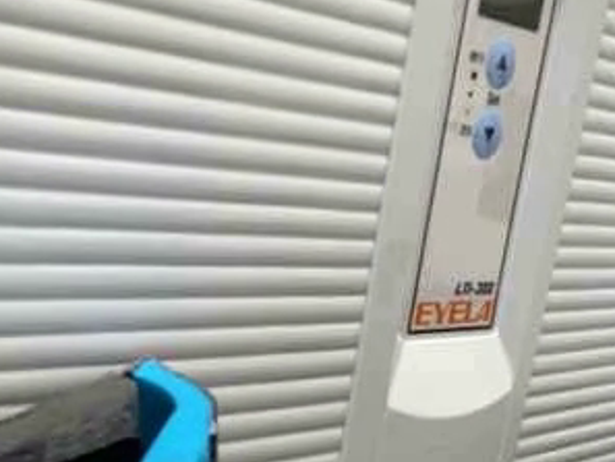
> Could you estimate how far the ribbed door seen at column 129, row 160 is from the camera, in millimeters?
approximately 182 millimeters
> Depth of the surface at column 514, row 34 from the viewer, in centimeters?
approximately 25.1 centimeters
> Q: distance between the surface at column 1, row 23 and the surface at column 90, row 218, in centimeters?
approximately 3.9 centimeters
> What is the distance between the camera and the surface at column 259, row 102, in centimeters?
approximately 20.0 centimeters
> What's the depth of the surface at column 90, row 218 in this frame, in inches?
approximately 7.1 inches
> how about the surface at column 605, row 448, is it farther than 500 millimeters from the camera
no
